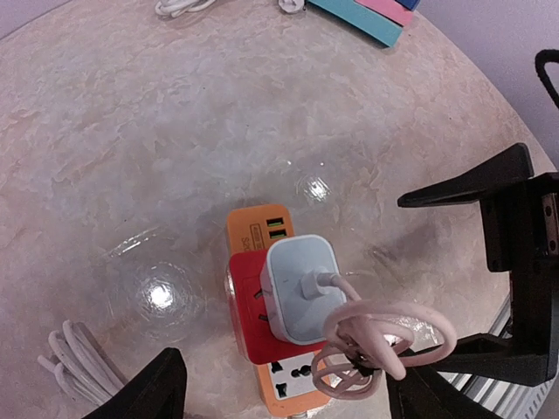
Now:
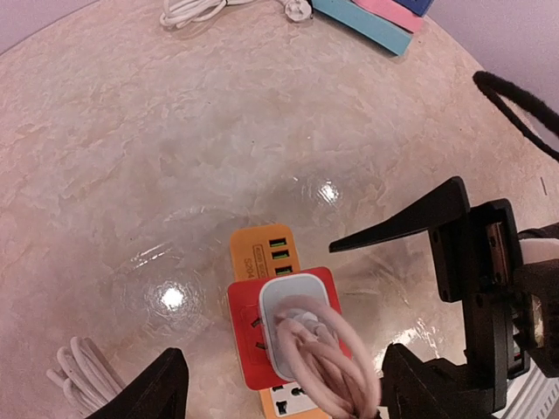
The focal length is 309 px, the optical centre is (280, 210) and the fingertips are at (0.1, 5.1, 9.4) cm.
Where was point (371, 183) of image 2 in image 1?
[364, 167]
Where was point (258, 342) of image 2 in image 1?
[261, 314]
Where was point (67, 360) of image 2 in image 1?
[59, 344]
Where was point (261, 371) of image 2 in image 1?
[265, 344]
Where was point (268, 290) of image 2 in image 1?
[276, 250]
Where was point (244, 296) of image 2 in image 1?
[246, 266]
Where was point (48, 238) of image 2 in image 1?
[40, 222]
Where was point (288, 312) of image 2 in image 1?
[297, 273]
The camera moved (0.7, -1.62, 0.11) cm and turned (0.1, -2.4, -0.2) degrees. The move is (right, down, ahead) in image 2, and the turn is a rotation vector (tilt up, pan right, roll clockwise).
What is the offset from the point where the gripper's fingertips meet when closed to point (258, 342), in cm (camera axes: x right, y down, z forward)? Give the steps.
Match in image 1: (261, 314)
Lens distortion: too large to triangulate
Depth: about 14.7 cm
Right of the camera: about -1.1 cm
Down from the camera: about 6.7 cm
Offset = (right, down, depth) - fingertips = (-1.1, 6.7, 14.7) - (0.1, 5.1, 9.4) = (-1.2, 1.6, 5.3) cm
Would closing now pinch that exact spot? no
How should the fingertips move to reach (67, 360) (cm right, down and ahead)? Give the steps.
Match in image 1: (59, 344)
Lens distortion: too large to triangulate
Depth: about 18.1 cm
Right of the camera: about -16.6 cm
Down from the camera: about 11.8 cm
Offset = (right, down, depth) - fingertips = (-16.6, 11.8, 18.1) - (0.1, 5.1, 9.4) = (-16.7, 6.7, 8.7) cm
Would closing now pinch that exact spot? no
